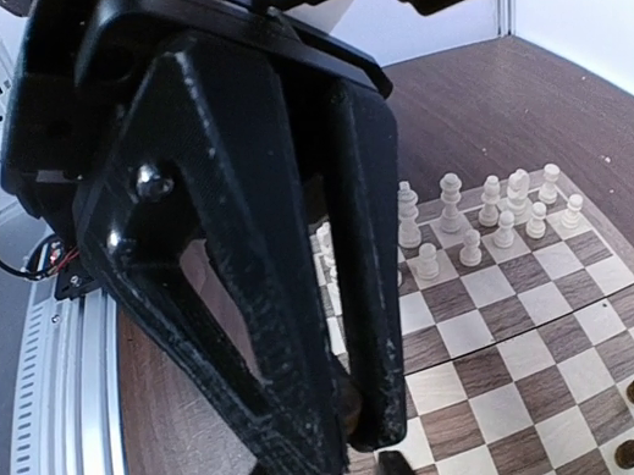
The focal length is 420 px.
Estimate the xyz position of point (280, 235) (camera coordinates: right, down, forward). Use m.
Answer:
(-0.006, 0.000, 0.064)

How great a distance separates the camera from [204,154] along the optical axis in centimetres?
6.1

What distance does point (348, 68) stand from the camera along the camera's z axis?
94mm

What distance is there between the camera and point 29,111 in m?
0.065

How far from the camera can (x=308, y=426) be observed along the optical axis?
6.1cm

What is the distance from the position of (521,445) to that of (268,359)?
19.9cm

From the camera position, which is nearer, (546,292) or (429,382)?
(429,382)

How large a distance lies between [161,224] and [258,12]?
0.050 meters

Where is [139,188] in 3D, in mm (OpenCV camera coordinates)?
(-32, -9, 70)

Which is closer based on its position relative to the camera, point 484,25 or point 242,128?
point 242,128

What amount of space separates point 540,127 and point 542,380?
1.084 feet

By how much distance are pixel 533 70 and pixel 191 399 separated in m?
0.617

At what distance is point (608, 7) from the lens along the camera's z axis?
17.46 inches

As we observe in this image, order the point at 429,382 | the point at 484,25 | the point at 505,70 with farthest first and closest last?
the point at 484,25 > the point at 505,70 > the point at 429,382

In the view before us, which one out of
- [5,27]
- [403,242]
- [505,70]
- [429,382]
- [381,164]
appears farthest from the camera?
[505,70]

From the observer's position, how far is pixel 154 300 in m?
0.083

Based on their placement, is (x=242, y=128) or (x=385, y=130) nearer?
(x=242, y=128)

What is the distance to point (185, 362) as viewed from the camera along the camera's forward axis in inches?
3.16

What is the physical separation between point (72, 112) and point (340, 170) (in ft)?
0.185

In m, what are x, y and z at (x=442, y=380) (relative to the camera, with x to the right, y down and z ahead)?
(0.075, 0.085, 0.230)

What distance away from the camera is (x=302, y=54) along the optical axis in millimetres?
81

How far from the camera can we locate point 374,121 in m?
0.090

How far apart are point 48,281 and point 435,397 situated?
17.09 inches
